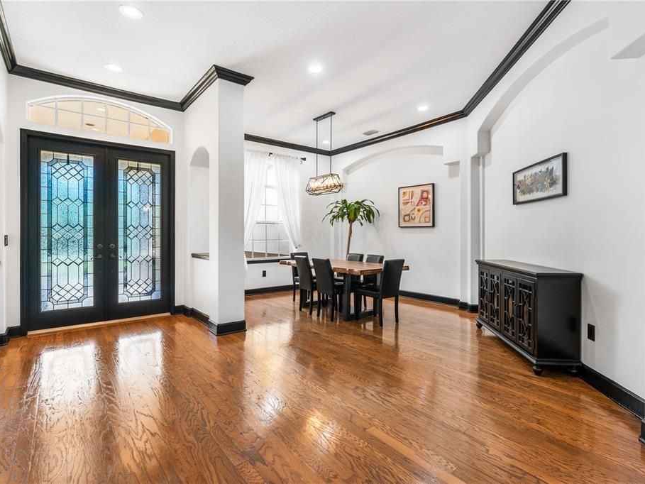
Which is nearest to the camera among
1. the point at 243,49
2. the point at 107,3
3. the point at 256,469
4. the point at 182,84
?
the point at 256,469

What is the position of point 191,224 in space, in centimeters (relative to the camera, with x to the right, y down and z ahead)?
(-186, -25, 506)

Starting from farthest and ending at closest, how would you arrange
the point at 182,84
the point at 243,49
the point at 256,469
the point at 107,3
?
the point at 182,84
the point at 243,49
the point at 107,3
the point at 256,469

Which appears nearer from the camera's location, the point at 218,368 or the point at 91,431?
the point at 91,431

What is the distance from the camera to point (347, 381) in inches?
110

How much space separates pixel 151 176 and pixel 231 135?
5.25 ft

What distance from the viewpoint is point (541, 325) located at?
9.34 ft

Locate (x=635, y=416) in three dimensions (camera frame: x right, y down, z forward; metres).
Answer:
(2.02, 1.12, 2.19)

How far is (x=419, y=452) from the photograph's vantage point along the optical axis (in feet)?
6.15

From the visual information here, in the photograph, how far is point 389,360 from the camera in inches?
128

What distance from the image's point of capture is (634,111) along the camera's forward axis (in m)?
2.26

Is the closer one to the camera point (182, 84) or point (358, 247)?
point (182, 84)

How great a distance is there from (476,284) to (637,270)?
304 cm

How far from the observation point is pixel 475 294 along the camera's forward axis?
17.1ft

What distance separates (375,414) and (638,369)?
174 cm

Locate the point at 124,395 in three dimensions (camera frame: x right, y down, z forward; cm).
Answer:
(-144, 112, 261)

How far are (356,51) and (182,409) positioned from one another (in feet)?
11.4

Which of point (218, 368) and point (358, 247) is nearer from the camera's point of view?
point (218, 368)

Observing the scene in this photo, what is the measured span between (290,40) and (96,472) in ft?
11.6

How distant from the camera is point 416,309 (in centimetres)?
543

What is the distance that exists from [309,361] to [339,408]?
36.1 inches

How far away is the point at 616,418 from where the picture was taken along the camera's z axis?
218 centimetres

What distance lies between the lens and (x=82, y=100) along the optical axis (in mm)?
4458
